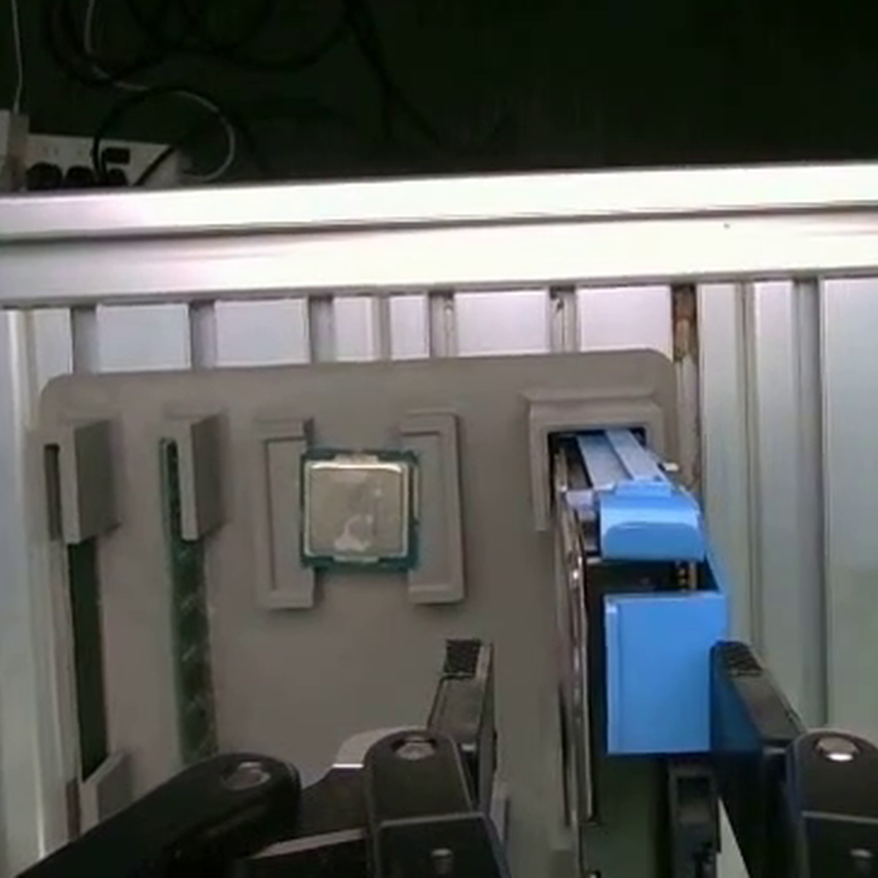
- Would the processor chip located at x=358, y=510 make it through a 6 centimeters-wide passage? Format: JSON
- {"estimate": true}
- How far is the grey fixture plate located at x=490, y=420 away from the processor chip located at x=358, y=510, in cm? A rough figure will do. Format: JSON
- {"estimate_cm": 5}
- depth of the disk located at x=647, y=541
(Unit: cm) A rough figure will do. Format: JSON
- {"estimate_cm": 17}
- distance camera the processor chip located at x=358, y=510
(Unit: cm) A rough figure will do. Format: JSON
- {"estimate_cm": 30}
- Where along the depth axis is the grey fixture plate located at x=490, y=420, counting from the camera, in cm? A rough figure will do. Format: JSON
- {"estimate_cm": 31}
